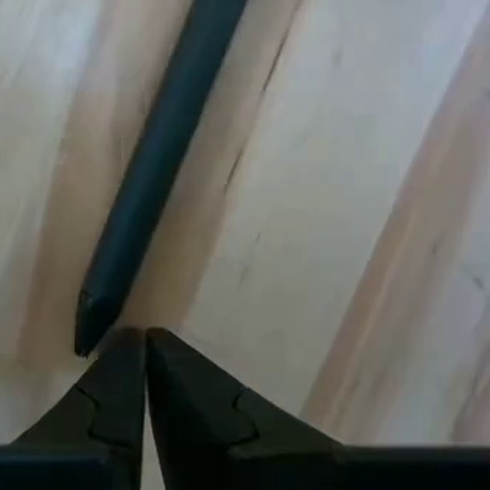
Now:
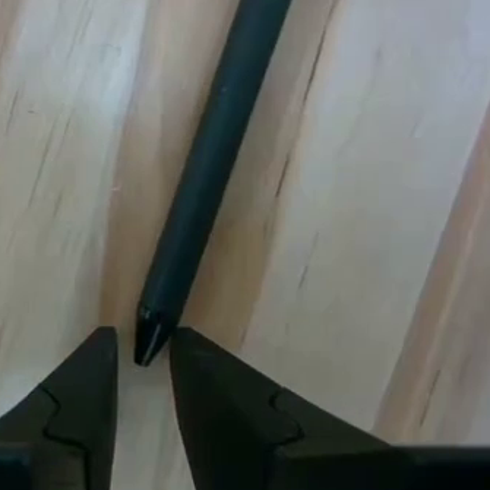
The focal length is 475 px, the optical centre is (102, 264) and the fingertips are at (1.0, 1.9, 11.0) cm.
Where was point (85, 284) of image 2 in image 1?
[18, 259]
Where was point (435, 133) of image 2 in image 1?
[379, 146]
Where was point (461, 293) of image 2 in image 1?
[386, 304]
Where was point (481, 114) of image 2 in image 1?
[422, 133]
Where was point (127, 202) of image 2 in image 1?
[72, 178]
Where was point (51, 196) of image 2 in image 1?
out of view
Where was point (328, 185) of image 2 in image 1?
[275, 185]
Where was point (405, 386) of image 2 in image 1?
[329, 387]
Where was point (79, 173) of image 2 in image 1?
[22, 138]
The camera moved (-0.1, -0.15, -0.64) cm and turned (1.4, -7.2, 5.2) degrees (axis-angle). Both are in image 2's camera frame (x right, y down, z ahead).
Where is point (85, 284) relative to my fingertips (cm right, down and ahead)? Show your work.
Match in image 1: (18, 259)
Lens distortion: small
Without the rotation = (18, 259) rotated by (-1.4, 7.2, -5.2) degrees = (79, 275)
Disparity in y = 275 - 284 = -9 px, too small to triangulate
Depth by eye ≈ 10.3 cm
Right of the camera = (x - centre x) · depth / focal length = (85 - 102) · 10.3 / 475 = -0.4 cm
Down from the camera = (y - centre y) · depth / focal length = (284 - 264) · 10.3 / 475 = 0.4 cm
From the fingertips = (right, down, depth) - fingertips = (-0.4, 0.4, 10.3) - (1.0, 1.9, 11.0) = (-1.4, -1.5, -0.7) cm
If I closed now, would that point be between the fingertips? maybe
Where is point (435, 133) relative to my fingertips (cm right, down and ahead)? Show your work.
Match in image 1: (379, 146)
Lens distortion: small
Without the rotation = (379, 146) rotated by (-1.4, 7.2, -5.2) degrees = (451, 119)
Disparity in x = 451 - 435 = 16 px
Pixels from centre = 451 - 102 = 349 px
Depth = (focal length · move right - pixels from centre · move ahead) / disparity = (475 · (-0.1) - 349 · (-0.64)) / 16 = (-47.5 - (-223.36)) / 16 = 175.86 / 16 = 11.0 cm
Right of the camera = (x - centre x) · depth / focal length = (435 - 102) · 11.0 / 475 = 7.7 cm
Down from the camera = (y - centre y) · depth / focal length = (133 - 264) · 11.0 / 475 = -3.0 cm
From the fingertips = (right, down, depth) - fingertips = (7.7, -3.0, 11.0) - (1.0, 1.9, 11.0) = (6.7, -4.9, 0.0) cm
If I closed now, would that point be between the fingertips? no
